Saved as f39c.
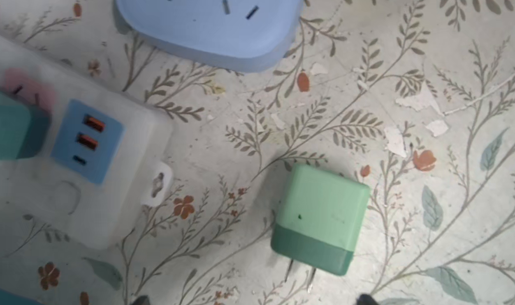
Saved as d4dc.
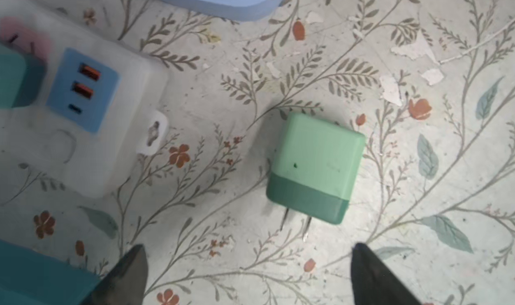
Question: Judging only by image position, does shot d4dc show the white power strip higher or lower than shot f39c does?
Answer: higher

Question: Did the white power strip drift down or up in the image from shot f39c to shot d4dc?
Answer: up

